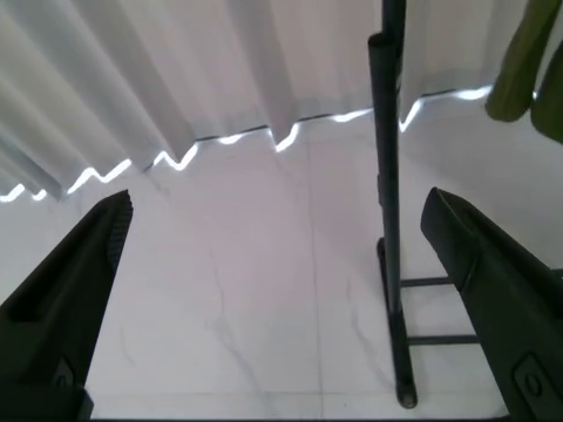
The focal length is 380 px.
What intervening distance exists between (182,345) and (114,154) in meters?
0.82

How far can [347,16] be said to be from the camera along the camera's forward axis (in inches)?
42.28

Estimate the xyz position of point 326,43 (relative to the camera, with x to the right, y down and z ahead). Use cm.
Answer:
(13.2, -49.9, 114.8)

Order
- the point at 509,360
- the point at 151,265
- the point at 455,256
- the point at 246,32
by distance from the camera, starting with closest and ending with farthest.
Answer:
the point at 509,360, the point at 455,256, the point at 246,32, the point at 151,265

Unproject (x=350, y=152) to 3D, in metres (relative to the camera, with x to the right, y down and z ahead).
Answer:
(0.222, -0.190, 1.278)

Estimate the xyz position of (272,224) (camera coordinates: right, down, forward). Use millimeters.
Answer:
(-31, 44, 1191)

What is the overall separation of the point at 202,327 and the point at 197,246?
273mm

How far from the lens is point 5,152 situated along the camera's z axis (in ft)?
4.23

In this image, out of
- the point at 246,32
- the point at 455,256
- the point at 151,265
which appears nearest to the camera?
the point at 455,256

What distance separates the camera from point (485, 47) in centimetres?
114.8

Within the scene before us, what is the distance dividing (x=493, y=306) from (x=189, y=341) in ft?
3.22

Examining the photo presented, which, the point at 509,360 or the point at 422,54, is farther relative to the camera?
the point at 422,54

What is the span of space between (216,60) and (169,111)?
270mm

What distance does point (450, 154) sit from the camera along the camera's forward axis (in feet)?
3.90

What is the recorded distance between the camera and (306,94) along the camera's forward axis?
131.3 centimetres

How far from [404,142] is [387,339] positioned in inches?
25.03

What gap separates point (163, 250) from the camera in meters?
1.23

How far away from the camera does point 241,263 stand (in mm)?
1135

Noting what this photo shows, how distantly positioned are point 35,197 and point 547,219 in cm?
179.7

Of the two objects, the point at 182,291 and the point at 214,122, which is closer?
the point at 182,291

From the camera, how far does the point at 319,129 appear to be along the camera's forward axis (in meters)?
1.37

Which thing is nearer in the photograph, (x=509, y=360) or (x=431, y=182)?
(x=509, y=360)

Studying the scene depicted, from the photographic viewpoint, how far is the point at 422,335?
2.990ft
